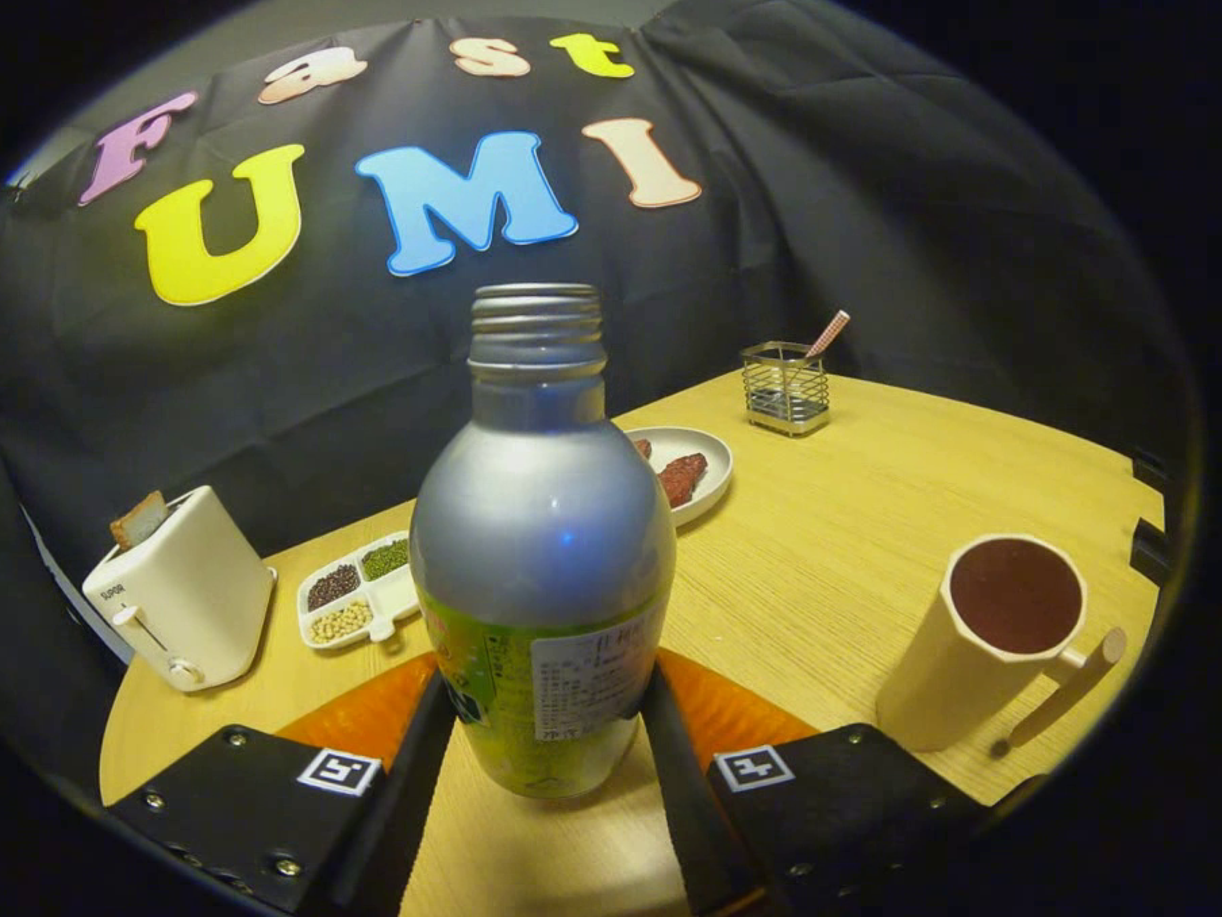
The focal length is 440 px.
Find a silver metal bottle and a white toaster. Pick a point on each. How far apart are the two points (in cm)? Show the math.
Silver metal bottle: pixel (540, 515), depth: about 8.2 cm
White toaster: pixel (183, 603), depth: about 22.7 cm
Difference in the image plane: about 28.3 cm
Depth difference = 22.7 - 8.2 = 14.5 cm
Straight-line distance = sqrt(difference in the image plane^2 + depth difference^2) = sqrt(28.3^2 + 14.5^2) = 31.8 cm
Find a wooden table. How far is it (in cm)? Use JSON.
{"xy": [833, 515], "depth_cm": 27.7}
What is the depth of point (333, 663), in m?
0.28
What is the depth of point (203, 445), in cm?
47.8
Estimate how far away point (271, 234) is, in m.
0.45
